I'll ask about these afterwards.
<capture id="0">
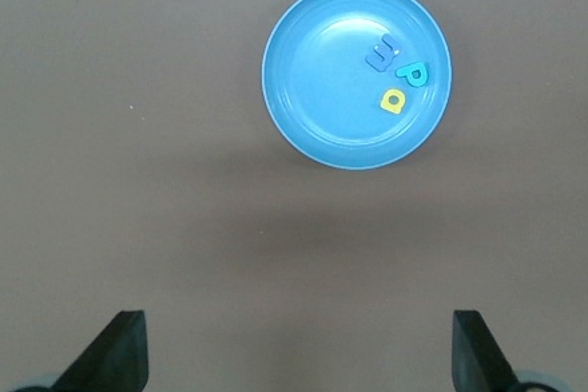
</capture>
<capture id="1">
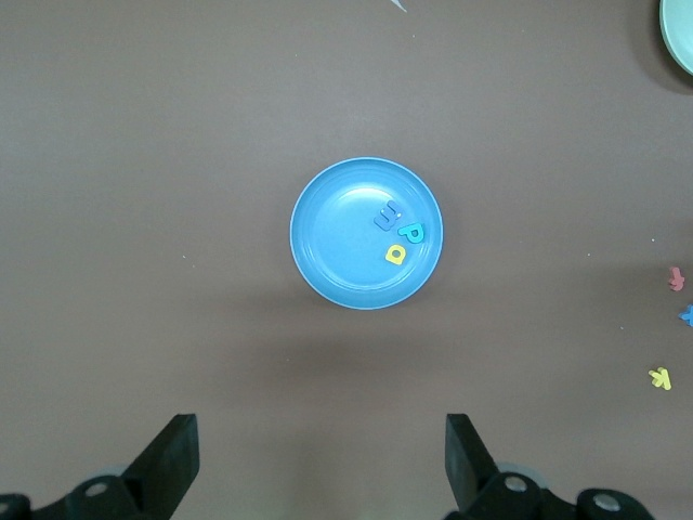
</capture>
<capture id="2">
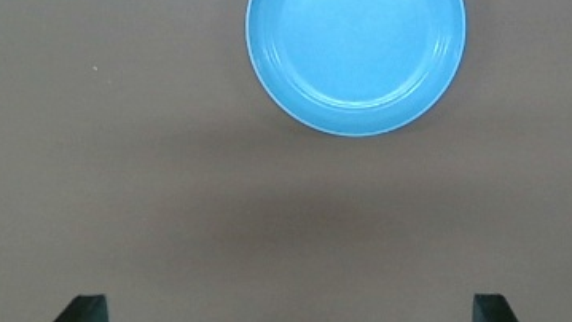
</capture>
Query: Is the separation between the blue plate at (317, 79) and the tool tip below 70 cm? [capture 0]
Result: Yes
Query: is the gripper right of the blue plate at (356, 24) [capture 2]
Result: No
